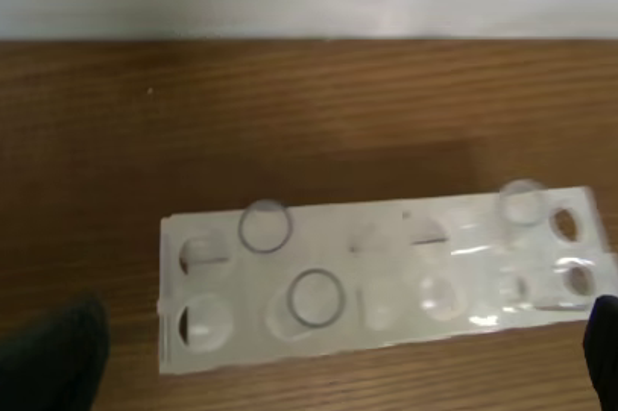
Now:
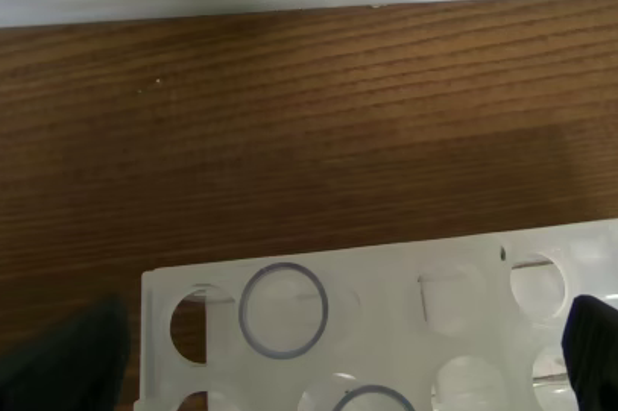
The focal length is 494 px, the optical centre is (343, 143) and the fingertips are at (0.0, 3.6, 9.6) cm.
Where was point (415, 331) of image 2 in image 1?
[344, 259]
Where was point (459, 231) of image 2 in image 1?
[377, 199]
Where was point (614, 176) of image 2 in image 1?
[507, 180]
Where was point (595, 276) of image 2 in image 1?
[468, 233]
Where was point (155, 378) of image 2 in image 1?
[170, 285]
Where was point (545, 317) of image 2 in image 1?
[432, 256]
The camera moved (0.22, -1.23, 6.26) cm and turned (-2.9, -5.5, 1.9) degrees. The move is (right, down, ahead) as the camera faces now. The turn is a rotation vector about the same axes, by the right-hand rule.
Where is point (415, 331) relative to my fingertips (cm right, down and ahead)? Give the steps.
In image 1: (344, 259)
Lens distortion: small
Without the rotation = (344, 259) rotated by (2.9, 5.5, -1.9) degrees = (395, 233)
Shift in y = 233 - 331 = -98 px
Pixels from centre = 233 - 143 = 90 px
Depth = (focal length * move down - pixels from centre * move ahead) / shift = (494 * (-1.23) - 90 * 6.26) / (-98) = (-607.62 - 563.4) / (-98) = -1171.02 / (-98) = 11.9 cm
Right of the camera = (x - centre x) * depth / focal length = (415 - 343) * 11.9 / 494 = 1.7 cm
Down from the camera = (y - centre y) * depth / focal length = (331 - 143) * 11.9 / 494 = 4.5 cm
Offset = (right, down, depth) - fingertips = (1.7, 4.5, 11.9) - (0.0, 3.6, 9.6) = (1.7, 0.9, 2.3) cm
Between the fingers? no
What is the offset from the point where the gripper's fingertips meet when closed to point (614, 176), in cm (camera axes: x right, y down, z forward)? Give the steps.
In image 1: (507, 180)
Lens distortion: small
Without the rotation = (507, 180) rotated by (2.9, 5.5, -1.9) degrees = (562, 149)
Shift in x = 562 - 614 = -52 px
Pixels from centre = 562 - 343 = 219 px
Depth = (focal length * move right - pixels from centre * move ahead) / shift = (494 * 0.22 - 219 * 6.26) / (-52) = (108.68 - 1370.94) / (-52) = -1262.26 / (-52) = 24.3 cm
Right of the camera = (x - centre x) * depth / focal length = (614 - 343) * 24.3 / 494 = 13.3 cm
Down from the camera = (y - centre y) * depth / focal length = (176 - 143) * 24.3 / 494 = 1.6 cm
Offset = (right, down, depth) - fingertips = (13.3, 1.6, 24.3) - (0.0, 3.6, 9.6) = (13.3, -2.0, 14.7) cm
Between the fingers? no
